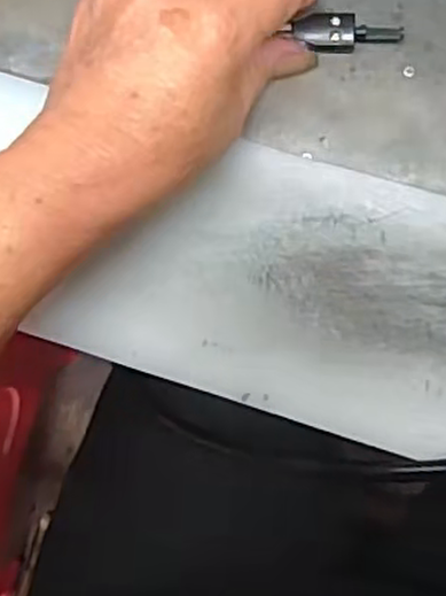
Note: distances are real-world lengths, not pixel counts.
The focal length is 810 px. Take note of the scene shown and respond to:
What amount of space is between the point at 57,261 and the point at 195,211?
0.210ft

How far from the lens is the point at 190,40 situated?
0.797 feet

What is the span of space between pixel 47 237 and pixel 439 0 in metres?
0.176

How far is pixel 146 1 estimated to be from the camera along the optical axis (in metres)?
0.247

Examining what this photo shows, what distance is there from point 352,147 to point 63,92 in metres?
0.112

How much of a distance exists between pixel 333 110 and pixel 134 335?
11.4 cm

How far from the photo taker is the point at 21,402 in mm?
834

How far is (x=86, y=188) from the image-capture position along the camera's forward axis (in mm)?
254

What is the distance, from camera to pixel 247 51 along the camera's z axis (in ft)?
0.827

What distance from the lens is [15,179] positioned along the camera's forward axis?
25.5cm

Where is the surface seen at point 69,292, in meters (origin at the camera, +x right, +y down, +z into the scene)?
(-0.057, -0.003, 0.300)

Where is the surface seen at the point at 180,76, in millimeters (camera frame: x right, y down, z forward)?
(-13, -70, 246)

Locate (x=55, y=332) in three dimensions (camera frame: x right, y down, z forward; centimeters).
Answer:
(-6.2, 1.1, 30.1)

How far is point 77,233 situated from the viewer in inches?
10.11

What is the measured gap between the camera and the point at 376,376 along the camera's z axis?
0.983ft

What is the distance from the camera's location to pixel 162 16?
0.799ft
